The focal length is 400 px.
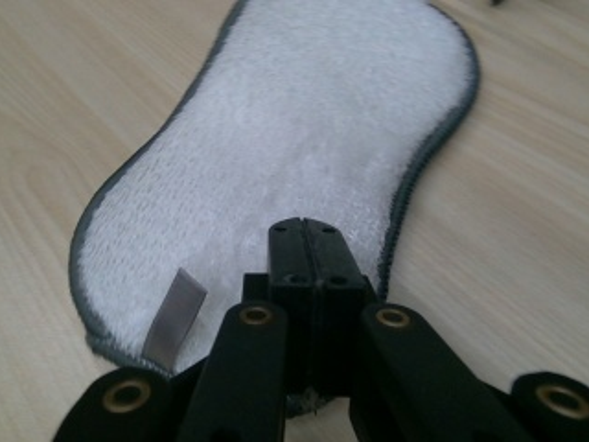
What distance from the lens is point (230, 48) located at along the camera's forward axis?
17.5 cm

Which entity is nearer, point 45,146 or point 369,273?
point 369,273

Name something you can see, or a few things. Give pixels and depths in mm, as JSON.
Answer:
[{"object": "small grey tag", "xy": [175, 312], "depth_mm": 111}]

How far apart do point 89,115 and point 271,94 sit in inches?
3.15

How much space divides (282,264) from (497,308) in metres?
0.078

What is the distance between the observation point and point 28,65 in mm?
182

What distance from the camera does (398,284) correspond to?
12.9 centimetres

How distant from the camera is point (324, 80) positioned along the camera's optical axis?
0.164 meters

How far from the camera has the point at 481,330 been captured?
0.401ft

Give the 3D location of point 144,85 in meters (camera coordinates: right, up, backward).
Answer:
(-0.066, 0.060, -0.171)

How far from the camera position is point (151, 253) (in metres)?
0.137

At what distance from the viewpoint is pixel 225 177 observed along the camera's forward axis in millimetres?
147

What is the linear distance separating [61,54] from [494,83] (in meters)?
0.192

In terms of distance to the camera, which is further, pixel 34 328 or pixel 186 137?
pixel 186 137

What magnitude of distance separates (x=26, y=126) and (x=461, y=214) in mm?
180

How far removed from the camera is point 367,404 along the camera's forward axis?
70 mm

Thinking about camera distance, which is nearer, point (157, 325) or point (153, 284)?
point (157, 325)

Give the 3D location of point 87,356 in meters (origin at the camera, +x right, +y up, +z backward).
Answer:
(-0.067, -0.044, -0.124)
